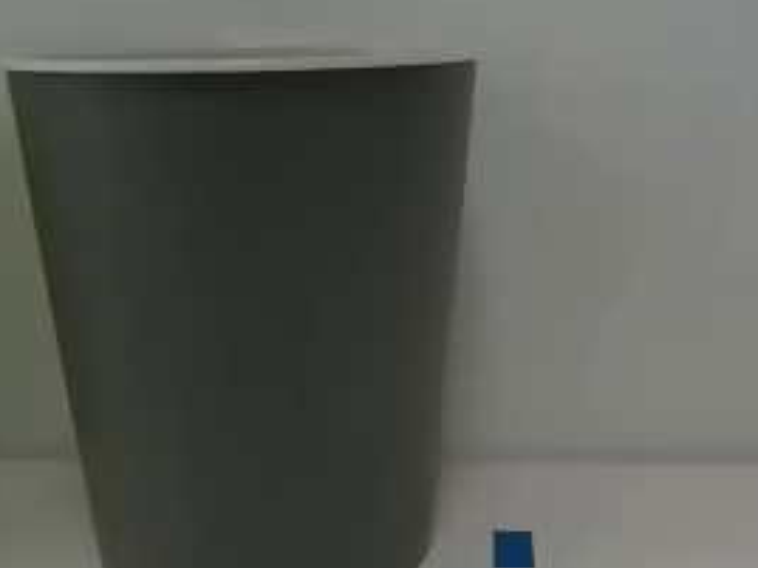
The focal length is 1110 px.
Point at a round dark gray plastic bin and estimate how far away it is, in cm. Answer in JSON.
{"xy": [255, 354], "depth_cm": 41.7}
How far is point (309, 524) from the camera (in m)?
0.446
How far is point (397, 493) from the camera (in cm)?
47.0
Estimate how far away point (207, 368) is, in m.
0.419
